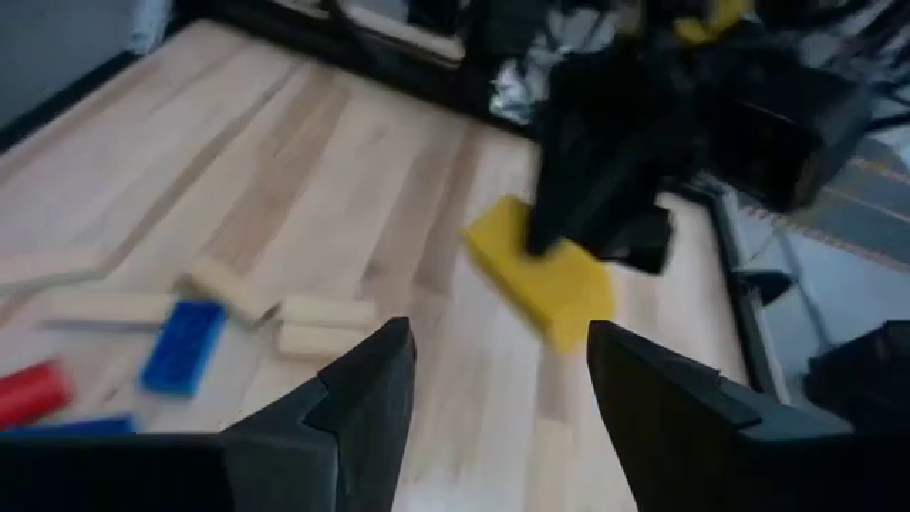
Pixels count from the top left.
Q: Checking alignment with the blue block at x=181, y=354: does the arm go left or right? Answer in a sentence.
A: To reach the blue block at x=181, y=354, the hand has to go left.
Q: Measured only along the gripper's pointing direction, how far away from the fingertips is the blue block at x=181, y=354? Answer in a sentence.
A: In the gripper's forward direction, the gap from the tips to the blue block at x=181, y=354 measures 0.173 m.
